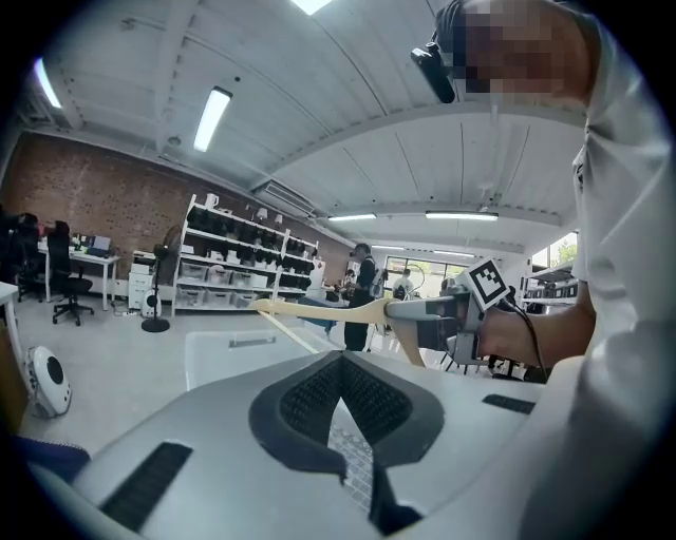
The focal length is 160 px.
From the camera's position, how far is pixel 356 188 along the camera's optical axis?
2864 mm

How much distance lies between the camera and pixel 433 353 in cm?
266.5

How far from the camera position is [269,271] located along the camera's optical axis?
3331mm

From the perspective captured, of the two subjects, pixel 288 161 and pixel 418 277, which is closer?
pixel 288 161

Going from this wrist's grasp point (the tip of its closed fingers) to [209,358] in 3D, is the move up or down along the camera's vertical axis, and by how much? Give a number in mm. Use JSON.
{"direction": "down", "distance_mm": 221}

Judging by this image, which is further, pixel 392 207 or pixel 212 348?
pixel 392 207

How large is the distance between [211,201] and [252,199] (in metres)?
1.163

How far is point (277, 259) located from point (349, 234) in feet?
8.831

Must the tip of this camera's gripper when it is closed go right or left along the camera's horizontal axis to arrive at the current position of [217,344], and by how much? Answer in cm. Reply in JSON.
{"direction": "left", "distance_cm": 37.9}

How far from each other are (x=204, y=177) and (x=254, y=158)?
1.226 metres

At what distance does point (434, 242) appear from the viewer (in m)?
4.126

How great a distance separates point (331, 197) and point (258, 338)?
11.549ft

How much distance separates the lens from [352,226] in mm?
4914

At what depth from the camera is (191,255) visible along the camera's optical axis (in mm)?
2180

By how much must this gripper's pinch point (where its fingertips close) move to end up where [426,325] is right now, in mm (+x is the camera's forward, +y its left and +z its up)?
(124, -140, -37)

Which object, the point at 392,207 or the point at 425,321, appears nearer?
the point at 425,321

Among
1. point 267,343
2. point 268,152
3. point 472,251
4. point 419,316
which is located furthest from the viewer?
point 472,251

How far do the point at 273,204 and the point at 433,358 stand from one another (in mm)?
4851

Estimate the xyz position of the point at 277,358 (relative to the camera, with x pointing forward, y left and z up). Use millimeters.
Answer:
(556, 231, -344)

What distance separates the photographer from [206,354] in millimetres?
374

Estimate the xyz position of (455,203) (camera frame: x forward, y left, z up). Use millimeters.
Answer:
(2391, -2200, 1249)

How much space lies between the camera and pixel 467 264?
4098 millimetres

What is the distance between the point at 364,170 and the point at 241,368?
2789 mm

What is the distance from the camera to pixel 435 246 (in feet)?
13.570

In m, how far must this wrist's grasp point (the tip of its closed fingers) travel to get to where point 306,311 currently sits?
0.163

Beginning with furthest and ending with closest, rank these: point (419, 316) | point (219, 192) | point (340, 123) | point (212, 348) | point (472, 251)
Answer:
point (472, 251)
point (219, 192)
point (340, 123)
point (212, 348)
point (419, 316)

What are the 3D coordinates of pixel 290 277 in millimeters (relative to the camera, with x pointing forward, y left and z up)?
(3932, 1146, -187)
